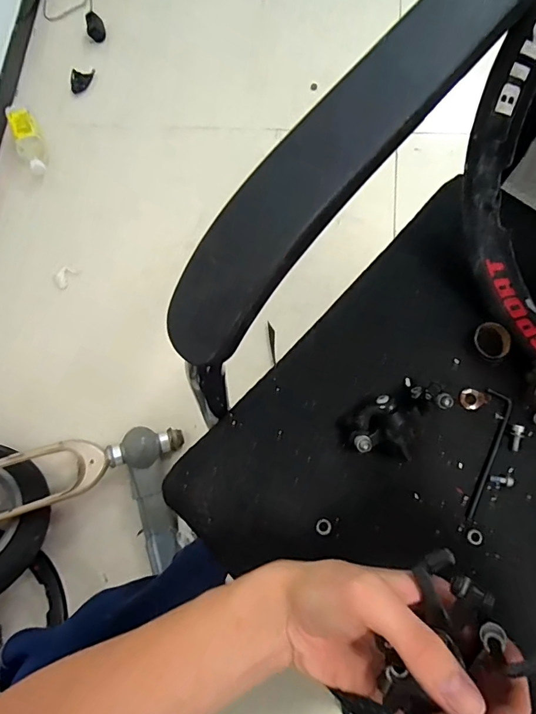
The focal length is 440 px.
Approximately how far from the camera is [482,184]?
0.332 metres

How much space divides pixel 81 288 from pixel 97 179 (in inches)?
11.27

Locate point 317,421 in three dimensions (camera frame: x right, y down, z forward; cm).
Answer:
(4.3, 5.5, 37.7)

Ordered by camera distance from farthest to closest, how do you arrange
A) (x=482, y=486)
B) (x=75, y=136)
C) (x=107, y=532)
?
(x=75, y=136)
(x=107, y=532)
(x=482, y=486)

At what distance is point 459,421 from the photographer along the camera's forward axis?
0.375 metres

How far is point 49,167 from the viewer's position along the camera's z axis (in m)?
1.034

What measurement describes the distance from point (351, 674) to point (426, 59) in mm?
330

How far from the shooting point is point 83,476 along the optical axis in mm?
745

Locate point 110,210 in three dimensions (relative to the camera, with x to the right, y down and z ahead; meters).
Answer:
(-0.362, -0.337, 1.010)

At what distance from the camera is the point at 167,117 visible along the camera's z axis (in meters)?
1.040

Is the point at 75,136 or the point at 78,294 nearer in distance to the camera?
the point at 78,294

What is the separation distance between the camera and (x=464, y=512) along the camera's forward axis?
0.357m

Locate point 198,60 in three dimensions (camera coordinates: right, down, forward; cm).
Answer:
(-16.7, -71.3, 105.6)

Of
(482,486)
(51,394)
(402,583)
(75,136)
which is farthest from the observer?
(75,136)

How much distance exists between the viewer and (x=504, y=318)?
0.381m

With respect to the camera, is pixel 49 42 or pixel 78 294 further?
pixel 49 42

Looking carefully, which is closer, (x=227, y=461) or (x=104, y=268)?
(x=227, y=461)

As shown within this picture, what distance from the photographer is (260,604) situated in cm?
26.1

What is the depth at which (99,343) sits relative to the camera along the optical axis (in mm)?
929

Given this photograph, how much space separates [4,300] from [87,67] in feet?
2.023

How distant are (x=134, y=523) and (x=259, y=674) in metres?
0.633

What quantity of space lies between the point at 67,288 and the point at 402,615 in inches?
36.30

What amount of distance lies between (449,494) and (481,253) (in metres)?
0.201
